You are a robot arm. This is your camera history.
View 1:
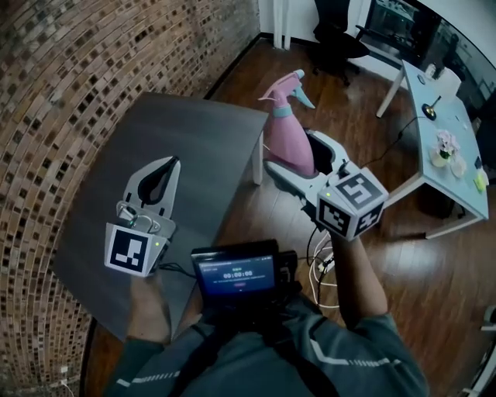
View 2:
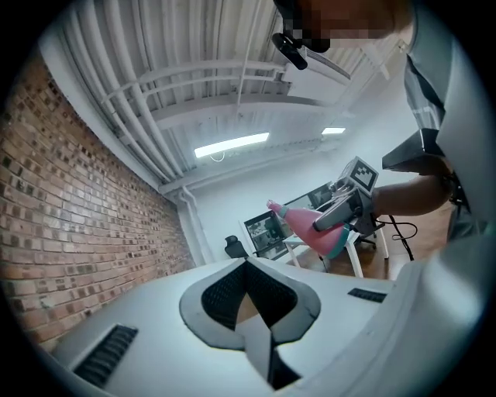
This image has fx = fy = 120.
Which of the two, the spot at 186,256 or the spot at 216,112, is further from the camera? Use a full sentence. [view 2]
Comparing the spot at 186,256 with the spot at 216,112, the object at greater depth is the spot at 186,256.
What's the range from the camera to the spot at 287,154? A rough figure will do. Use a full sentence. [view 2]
The range from the camera to the spot at 287,154 is 10 feet.
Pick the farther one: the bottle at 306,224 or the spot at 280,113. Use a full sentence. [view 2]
Of the two, the bottle at 306,224 and the spot at 280,113, the farther is the spot at 280,113.
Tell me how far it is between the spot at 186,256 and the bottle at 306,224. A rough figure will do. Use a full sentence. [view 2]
The 3D distance between the spot at 186,256 and the bottle at 306,224 comes to 8 feet.
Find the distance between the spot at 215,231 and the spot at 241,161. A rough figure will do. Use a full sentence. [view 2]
A straight line from the spot at 215,231 to the spot at 241,161 would be 6 feet long.
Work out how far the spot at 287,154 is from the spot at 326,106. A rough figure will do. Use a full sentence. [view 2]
As the crow flies, the spot at 287,154 to the spot at 326,106 is 5 feet.
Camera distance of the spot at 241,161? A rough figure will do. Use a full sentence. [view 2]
The depth at the spot at 241,161 is 8 feet.
